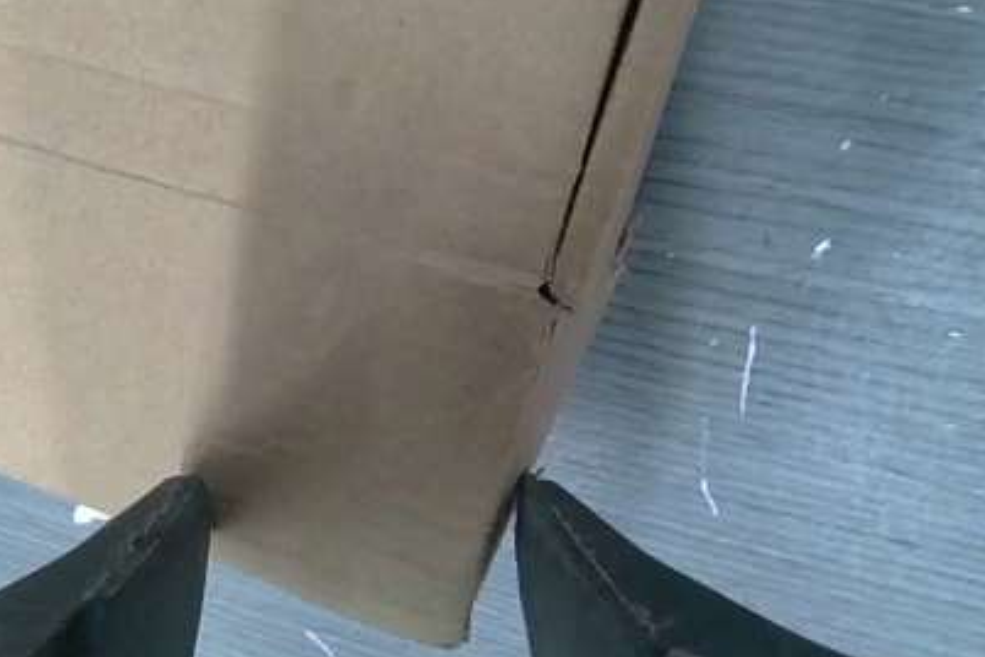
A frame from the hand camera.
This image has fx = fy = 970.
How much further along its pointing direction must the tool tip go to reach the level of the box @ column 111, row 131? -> Around 3 cm to go.
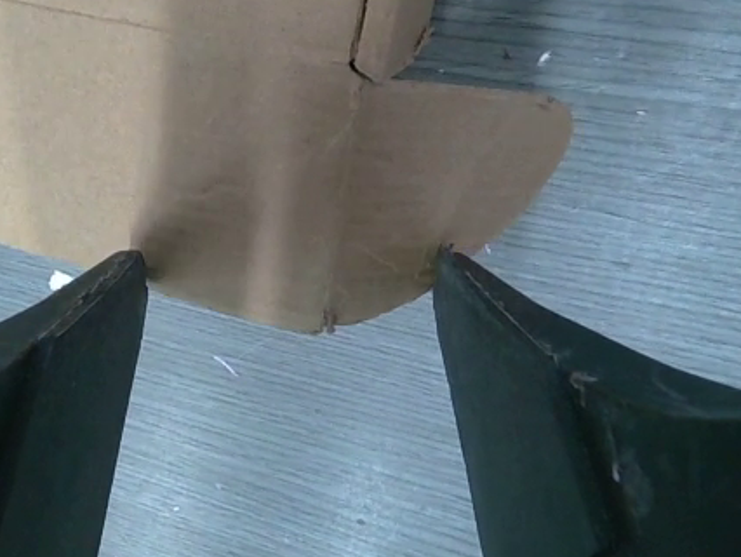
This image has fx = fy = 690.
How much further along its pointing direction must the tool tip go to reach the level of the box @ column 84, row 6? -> Around 3 cm to go.
